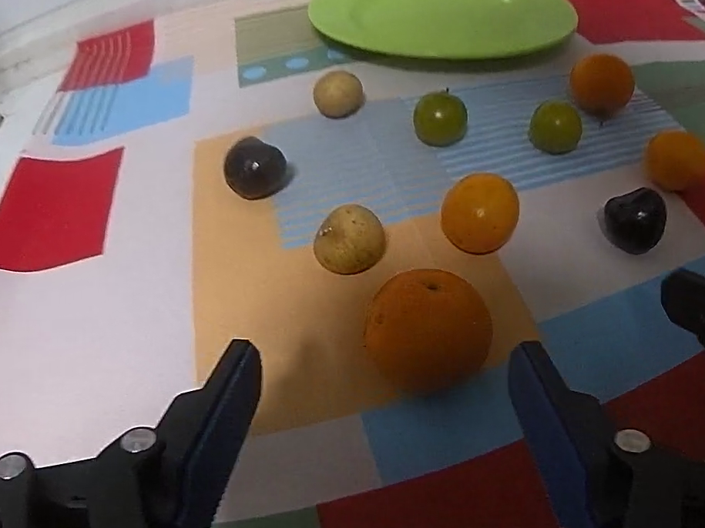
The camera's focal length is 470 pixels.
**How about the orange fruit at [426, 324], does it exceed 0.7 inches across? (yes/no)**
yes

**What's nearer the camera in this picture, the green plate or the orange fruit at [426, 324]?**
The orange fruit is closer to the camera.

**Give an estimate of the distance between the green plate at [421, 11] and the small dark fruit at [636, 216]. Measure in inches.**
That's roughly 10.9 inches.

